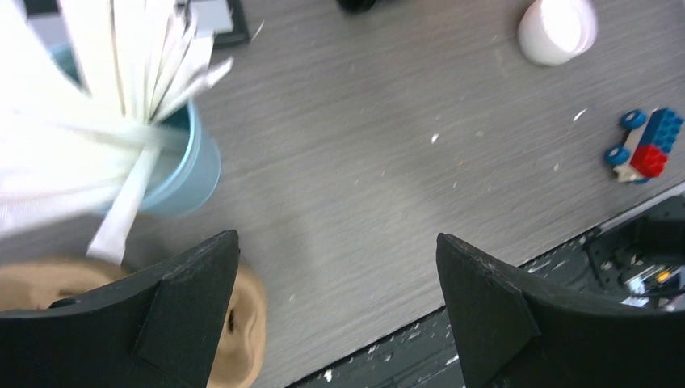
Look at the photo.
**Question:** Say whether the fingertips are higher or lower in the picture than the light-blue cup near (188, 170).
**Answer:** lower

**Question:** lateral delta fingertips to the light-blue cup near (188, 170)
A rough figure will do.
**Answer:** 10 cm left

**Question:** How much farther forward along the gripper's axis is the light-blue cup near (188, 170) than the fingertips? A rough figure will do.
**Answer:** 8 cm

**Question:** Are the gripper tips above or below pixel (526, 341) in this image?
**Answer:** above

